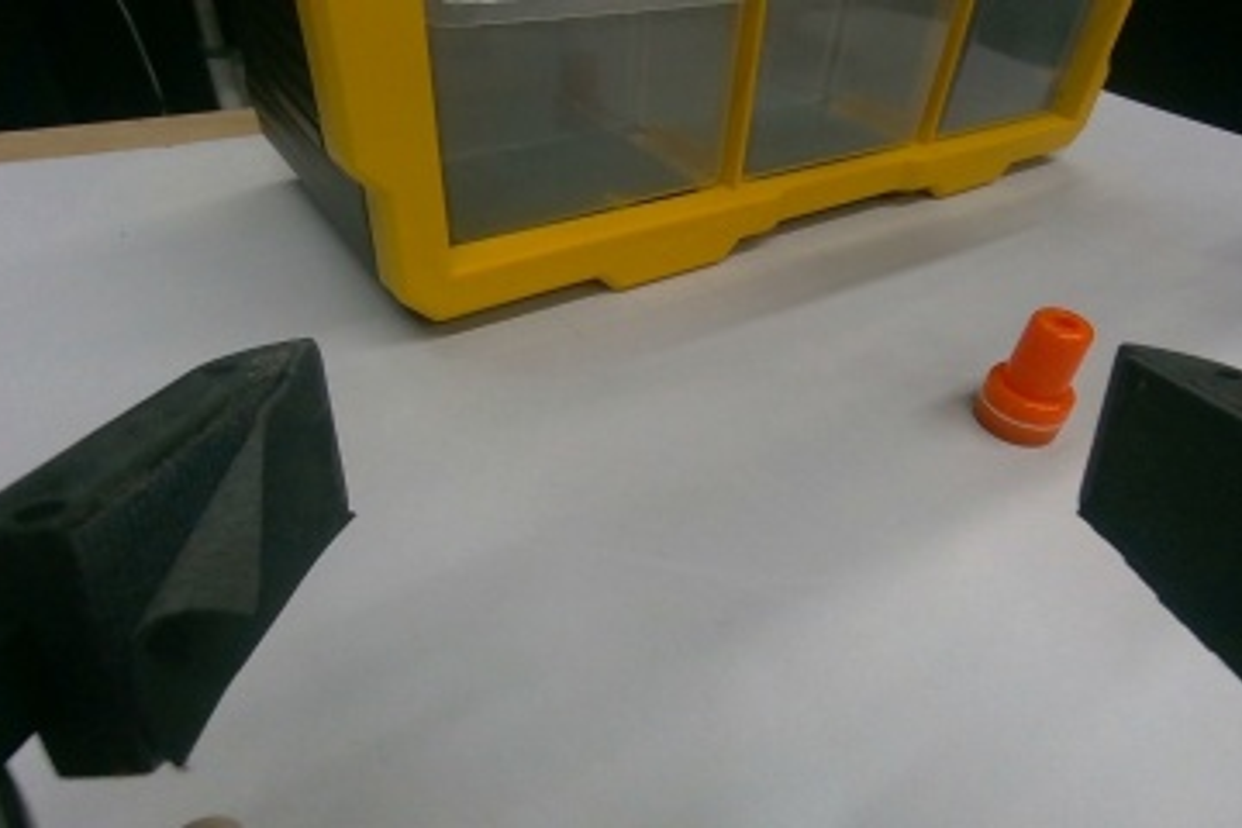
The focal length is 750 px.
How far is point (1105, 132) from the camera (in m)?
0.481
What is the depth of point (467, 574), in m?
0.169
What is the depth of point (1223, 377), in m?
0.080
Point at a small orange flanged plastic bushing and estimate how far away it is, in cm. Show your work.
Location: (1022, 401)
Endpoints: (1005, 439), (1068, 313)
Span in the image = √((1068 - 1005)² + (439 - 313)²) = 141 px
Actual span ≈ 4.0 cm
Distance from the camera = focal length · actual span / span in the image = 750 · 4.0 / 141 = 21.3 cm
